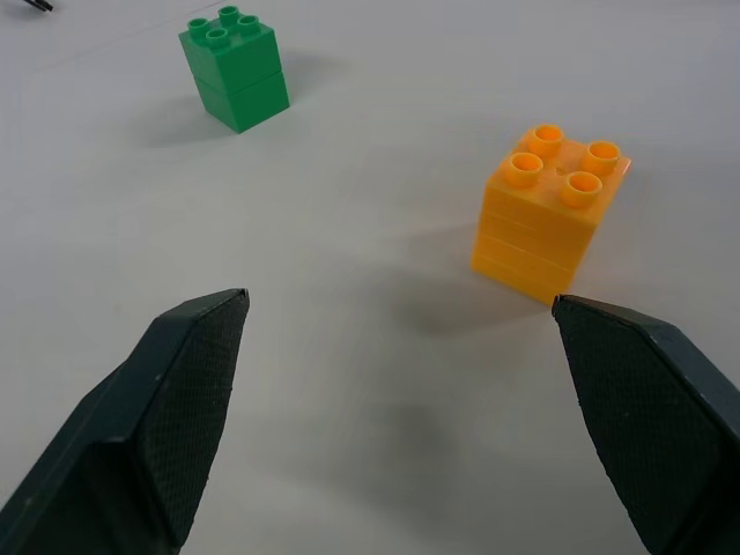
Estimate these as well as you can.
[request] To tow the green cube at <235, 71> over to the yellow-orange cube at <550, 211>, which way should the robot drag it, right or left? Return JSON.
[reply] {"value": "right"}
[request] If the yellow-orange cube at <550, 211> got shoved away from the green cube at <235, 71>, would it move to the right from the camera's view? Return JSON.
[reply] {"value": "yes"}
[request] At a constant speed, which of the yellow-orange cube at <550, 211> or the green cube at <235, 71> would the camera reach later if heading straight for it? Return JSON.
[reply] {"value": "the green cube"}
